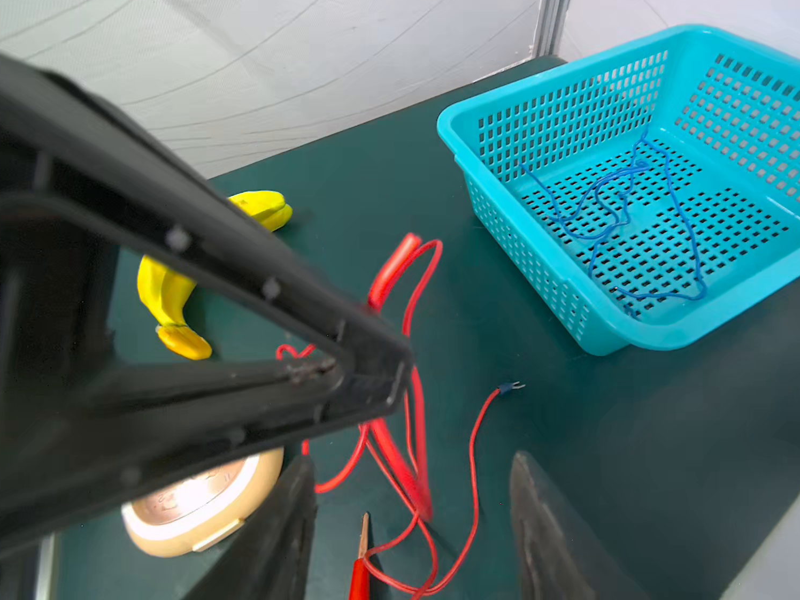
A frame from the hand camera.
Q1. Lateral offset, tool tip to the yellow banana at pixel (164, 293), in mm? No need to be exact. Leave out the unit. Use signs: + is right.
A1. -221

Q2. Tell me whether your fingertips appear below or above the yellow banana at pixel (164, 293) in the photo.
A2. below

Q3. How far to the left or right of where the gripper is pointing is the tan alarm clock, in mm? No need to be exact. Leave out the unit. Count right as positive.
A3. -143

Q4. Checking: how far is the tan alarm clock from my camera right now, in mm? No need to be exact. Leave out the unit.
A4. 223

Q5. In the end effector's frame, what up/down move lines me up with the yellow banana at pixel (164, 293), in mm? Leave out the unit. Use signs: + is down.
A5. 79

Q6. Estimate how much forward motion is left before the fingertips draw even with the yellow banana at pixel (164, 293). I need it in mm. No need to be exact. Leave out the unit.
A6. 222

